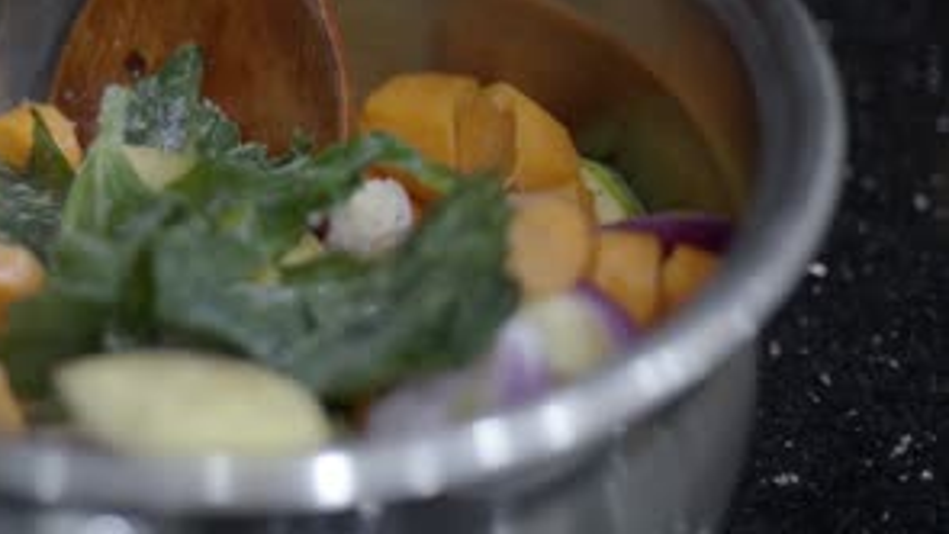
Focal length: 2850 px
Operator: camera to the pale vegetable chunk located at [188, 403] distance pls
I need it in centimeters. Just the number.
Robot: 43.1
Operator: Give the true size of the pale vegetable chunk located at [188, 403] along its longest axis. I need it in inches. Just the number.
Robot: 1.6
